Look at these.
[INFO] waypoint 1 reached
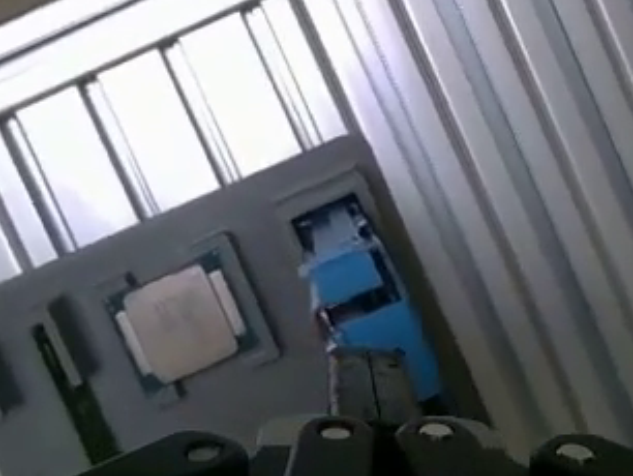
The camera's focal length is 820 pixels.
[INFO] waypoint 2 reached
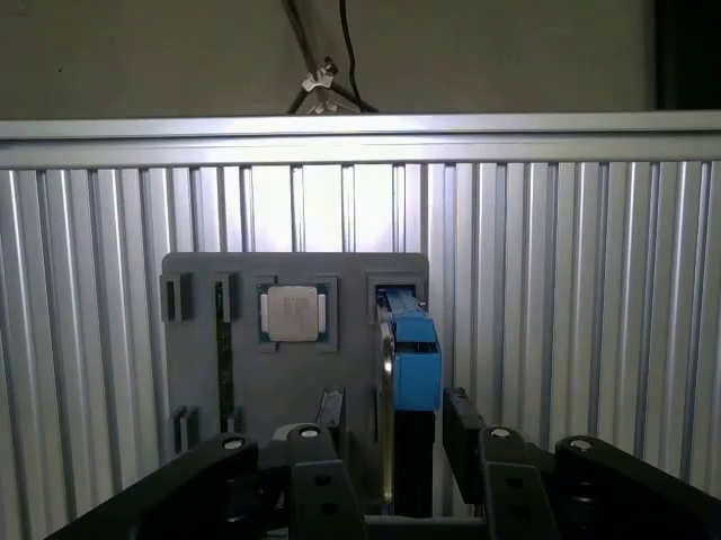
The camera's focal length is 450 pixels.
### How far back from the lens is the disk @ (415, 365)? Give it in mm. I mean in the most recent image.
198 mm.

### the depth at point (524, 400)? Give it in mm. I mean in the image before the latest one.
382 mm from the camera.

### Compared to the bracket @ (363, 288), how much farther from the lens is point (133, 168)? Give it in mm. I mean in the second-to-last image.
Close to 152 mm.

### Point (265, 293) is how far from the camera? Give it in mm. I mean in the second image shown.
About 336 mm from the camera.

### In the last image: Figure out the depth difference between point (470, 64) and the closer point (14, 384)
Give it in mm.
687 mm more distance.

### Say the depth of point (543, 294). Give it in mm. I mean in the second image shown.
Estimated at 355 mm.

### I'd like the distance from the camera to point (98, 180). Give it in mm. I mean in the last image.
Roughly 343 mm from the viewpoint.

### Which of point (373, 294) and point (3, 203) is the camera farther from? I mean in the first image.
Point (3, 203) lies farther out.

